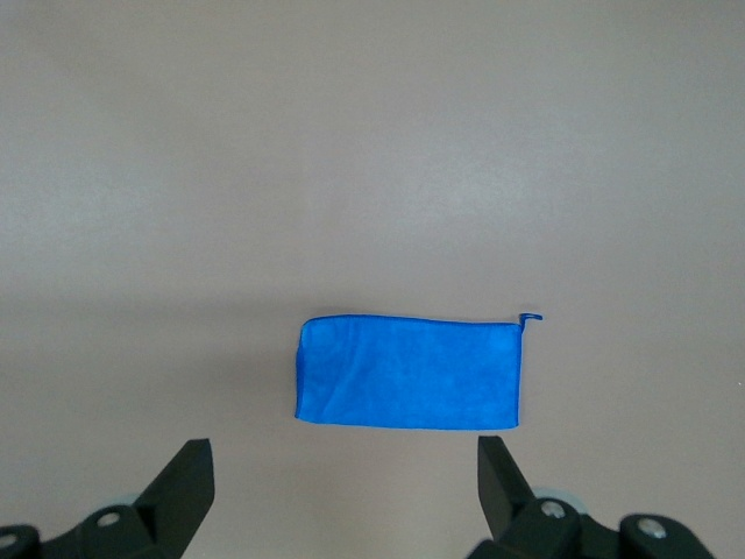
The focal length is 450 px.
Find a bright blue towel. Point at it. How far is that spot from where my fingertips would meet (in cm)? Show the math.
Where the fingertips would meet: at (345, 445), depth ≈ 16.4 cm
Bright blue towel: at (374, 372), depth ≈ 60.7 cm
Forward = object depth - fingertip depth = 60.7 - 16.4 = 44.3 cm
Right of the fingertips ≈ 0.9 cm
Down from the fingertips ≈ 6.2 cm
Distance = √(forward² + right² + down²) = √(44.3² + 0.9² + 6.2²) = 44.7 cm
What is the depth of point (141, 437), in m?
0.634
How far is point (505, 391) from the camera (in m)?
0.600
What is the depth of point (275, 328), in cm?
60.6
